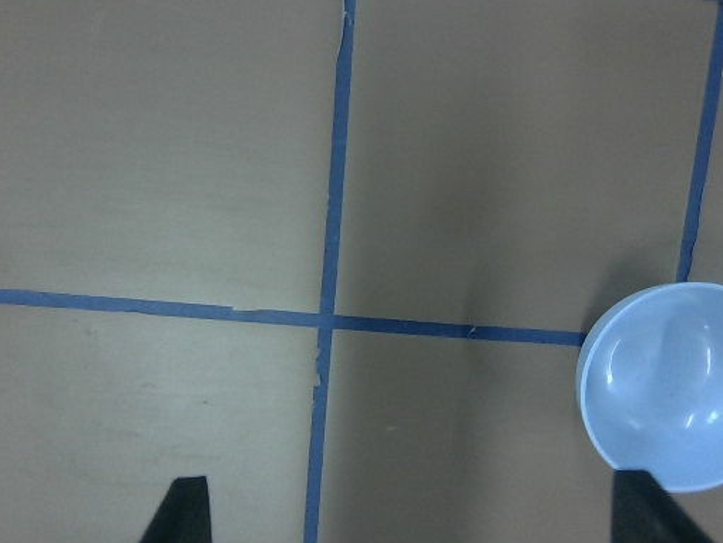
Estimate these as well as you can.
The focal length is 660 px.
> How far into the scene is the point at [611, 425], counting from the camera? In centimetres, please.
44.0 cm from the camera.
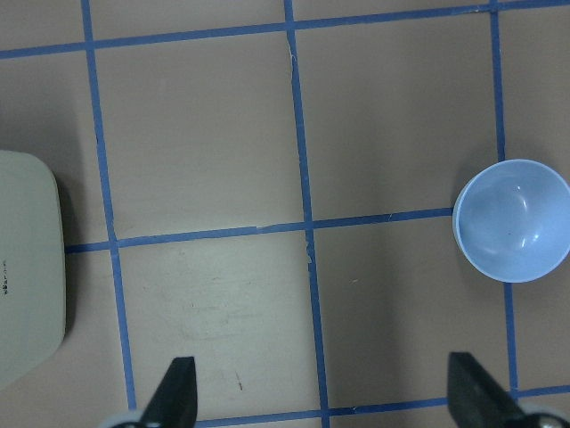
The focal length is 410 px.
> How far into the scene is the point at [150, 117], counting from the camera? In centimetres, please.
48.6 cm from the camera.
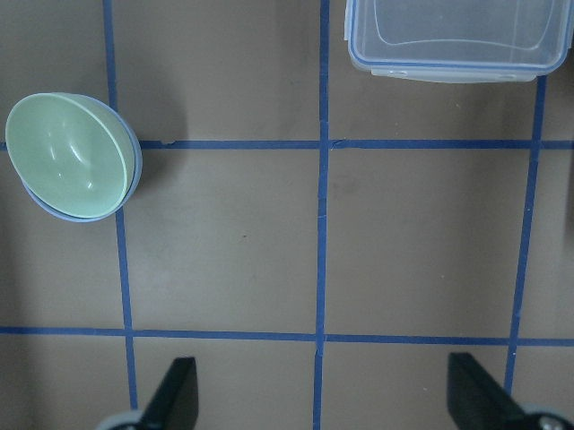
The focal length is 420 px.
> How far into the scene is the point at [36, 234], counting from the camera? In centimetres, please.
51.7 cm from the camera.
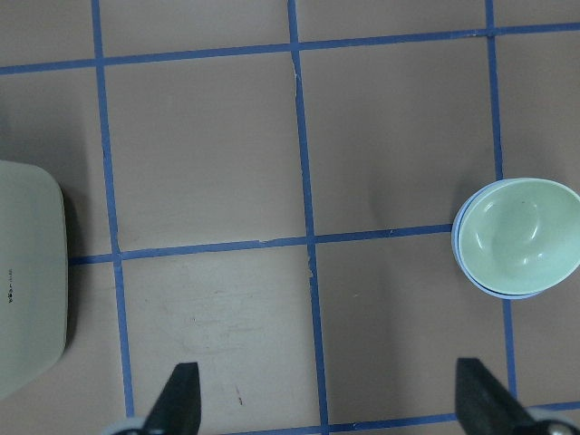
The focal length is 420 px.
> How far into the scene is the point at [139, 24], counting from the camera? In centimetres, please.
50.2 cm from the camera.
